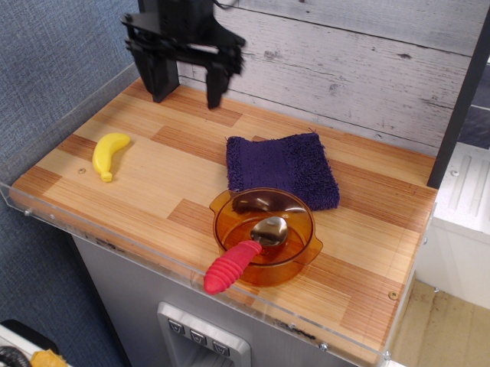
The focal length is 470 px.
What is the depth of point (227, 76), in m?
0.38
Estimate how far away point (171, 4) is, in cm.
33.5
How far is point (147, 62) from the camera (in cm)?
38.3
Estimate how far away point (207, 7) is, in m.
0.37
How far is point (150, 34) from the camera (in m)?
0.38
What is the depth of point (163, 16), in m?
0.35
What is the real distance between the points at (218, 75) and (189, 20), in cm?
4.8
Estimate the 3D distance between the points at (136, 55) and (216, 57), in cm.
6.7
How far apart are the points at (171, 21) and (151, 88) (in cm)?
7.6
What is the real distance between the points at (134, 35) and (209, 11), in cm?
6.5
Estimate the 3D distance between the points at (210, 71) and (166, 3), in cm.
6.0
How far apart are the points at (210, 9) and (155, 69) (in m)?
0.07
